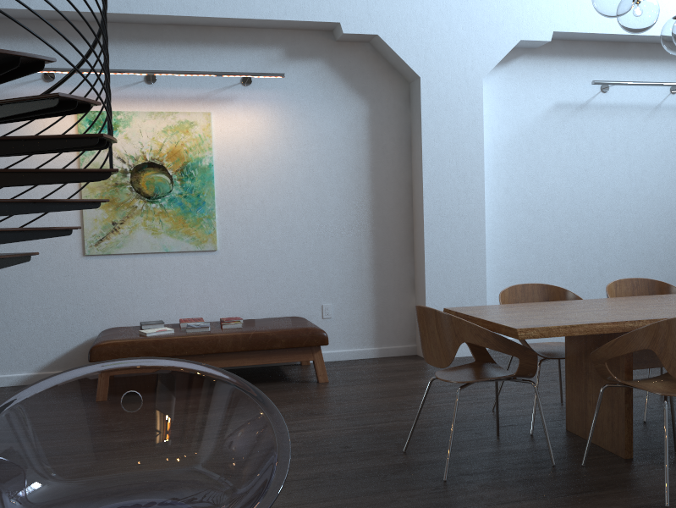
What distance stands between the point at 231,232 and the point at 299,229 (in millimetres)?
605

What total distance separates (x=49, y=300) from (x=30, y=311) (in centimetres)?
17

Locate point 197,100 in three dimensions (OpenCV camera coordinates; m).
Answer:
(-1.21, -1.32, 6.59)

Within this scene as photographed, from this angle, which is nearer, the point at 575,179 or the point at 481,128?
the point at 481,128

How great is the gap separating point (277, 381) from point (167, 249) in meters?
1.53

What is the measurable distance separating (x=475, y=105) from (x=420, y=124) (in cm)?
55

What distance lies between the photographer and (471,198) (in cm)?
686

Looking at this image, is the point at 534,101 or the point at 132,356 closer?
the point at 132,356

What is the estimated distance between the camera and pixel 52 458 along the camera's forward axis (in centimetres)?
134

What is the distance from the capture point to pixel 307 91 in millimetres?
6795

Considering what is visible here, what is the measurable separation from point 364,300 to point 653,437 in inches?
129

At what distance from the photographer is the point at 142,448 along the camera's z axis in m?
1.41

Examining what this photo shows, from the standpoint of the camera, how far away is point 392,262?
7024 millimetres

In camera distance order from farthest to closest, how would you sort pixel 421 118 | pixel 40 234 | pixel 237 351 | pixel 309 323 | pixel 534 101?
pixel 534 101 > pixel 421 118 > pixel 309 323 > pixel 237 351 > pixel 40 234

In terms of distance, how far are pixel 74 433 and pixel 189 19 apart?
5523 millimetres

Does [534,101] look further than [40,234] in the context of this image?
Yes

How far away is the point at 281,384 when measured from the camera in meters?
5.96

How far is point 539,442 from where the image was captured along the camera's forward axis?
4.16 m

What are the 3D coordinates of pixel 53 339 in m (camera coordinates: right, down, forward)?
(-2.38, 0.72, 6.39)

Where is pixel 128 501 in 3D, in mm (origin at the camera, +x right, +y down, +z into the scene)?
(-367, 434, 1318)

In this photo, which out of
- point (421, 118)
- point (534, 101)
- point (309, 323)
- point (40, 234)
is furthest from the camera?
point (534, 101)

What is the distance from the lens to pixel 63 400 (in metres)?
1.37

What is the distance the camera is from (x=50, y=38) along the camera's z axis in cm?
632
